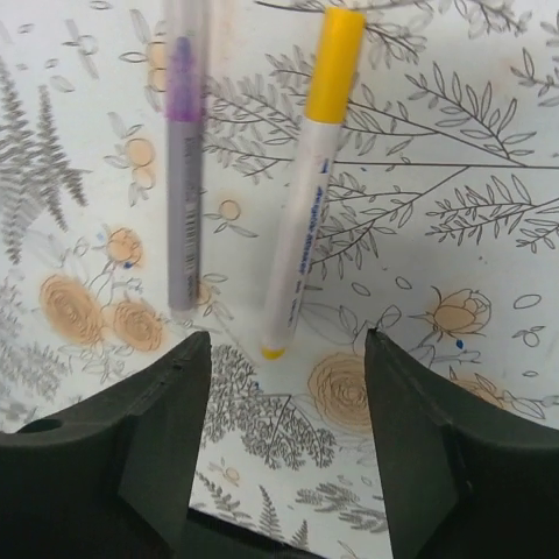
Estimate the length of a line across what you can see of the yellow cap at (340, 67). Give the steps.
Real size ≈ 1.2 cm
Opposite edges: (315, 62), (355, 70)
Size in pixels = sqrt((355 - 315)^2 + (70 - 62)^2) = 41 px
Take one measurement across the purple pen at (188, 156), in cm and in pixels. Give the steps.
Real size ≈ 1.2 cm
Opposite edges: (168, 156), (202, 156)
Size in pixels = 202 - 168 = 34 px
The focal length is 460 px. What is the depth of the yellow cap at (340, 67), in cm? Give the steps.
Depth = focal length * real size / size in pixels = 460 * 1.2 / 41 = 13.5 cm
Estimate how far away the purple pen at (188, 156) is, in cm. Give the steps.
Depth = focal length * real size / size in pixels = 460 * 1.2 / 34 = 16.2 cm
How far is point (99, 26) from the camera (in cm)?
16.2
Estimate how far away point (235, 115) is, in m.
0.158
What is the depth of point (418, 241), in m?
0.152
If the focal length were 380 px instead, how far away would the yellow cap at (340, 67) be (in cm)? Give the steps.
Depth = focal length * real size / size in pixels = 380 * 1.2 / 41 = 11.1 cm
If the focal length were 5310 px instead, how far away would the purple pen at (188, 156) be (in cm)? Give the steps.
Depth = focal length * real size / size in pixels = 5310 * 1.2 / 34 = 187.4 cm
